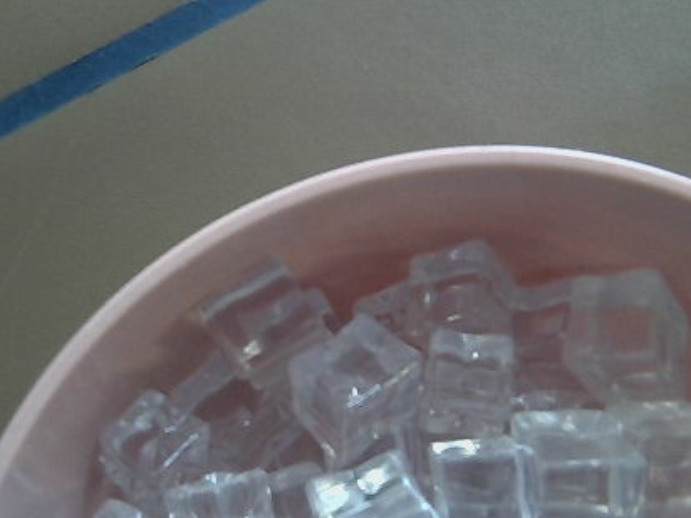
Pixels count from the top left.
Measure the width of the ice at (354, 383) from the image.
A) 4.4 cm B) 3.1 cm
B
